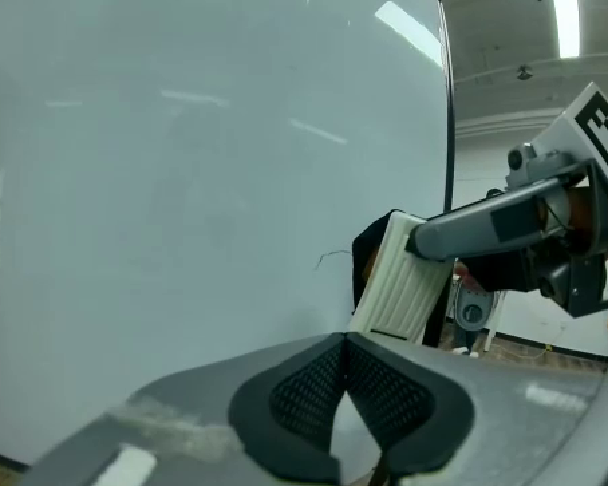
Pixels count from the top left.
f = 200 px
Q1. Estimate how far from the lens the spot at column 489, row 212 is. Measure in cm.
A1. 8.4 cm.

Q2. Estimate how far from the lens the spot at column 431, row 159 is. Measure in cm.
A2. 22.9 cm.

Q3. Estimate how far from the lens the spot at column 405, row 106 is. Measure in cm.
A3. 20.0 cm.

